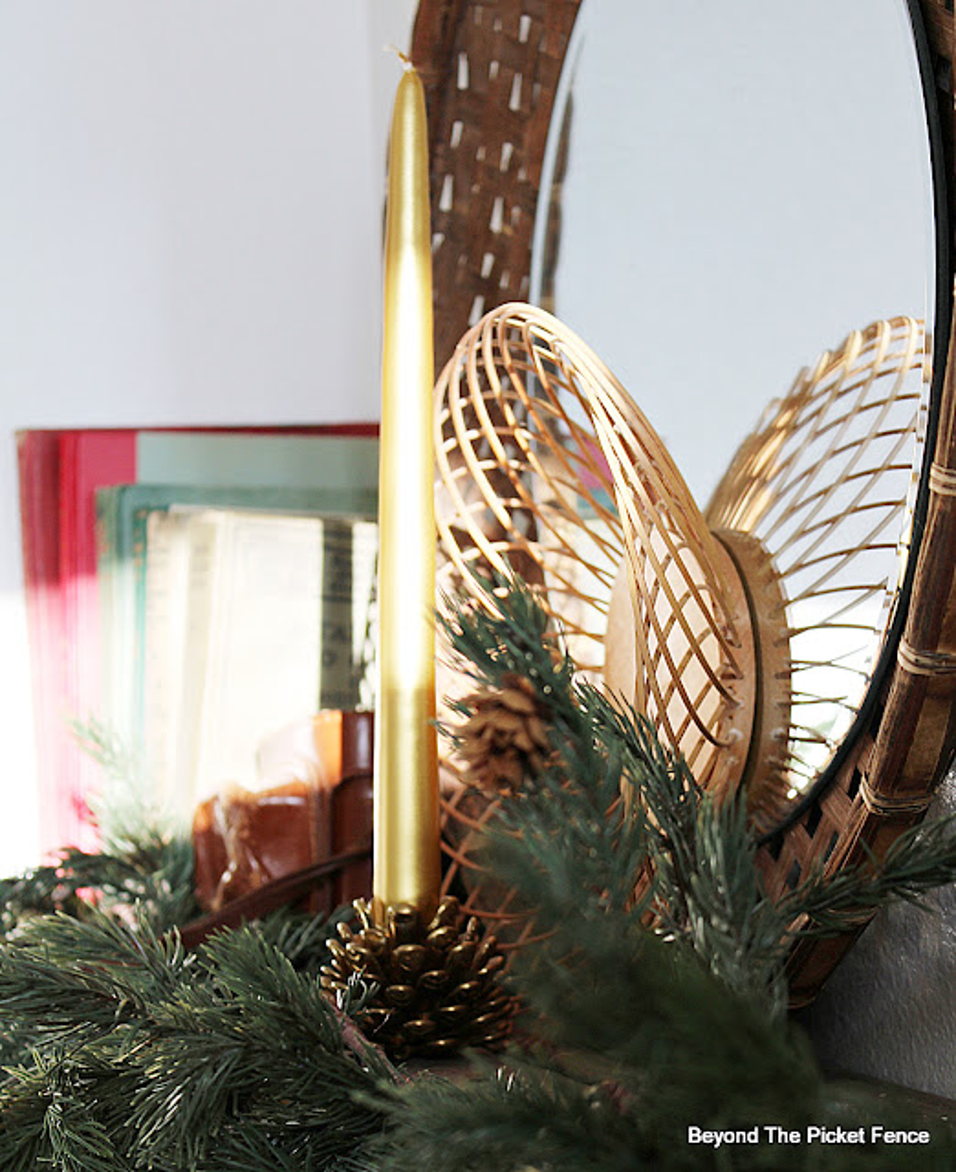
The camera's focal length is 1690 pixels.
The red book @ (76, 596) appears at a camera distance of 0.742 m.
The spot at (52, 726) appears at a camera distance of 0.737 m.
The gold taper candle @ (409, 526) appears at a camera distance of 0.505 m.
The pine cone candle holder @ (423, 980) appears at a camera distance of 0.483 m.
The spot at (101, 471) appears at a camera distance of 0.754 m.
The spot at (671, 77) appears at a camera distance of 0.586 m.
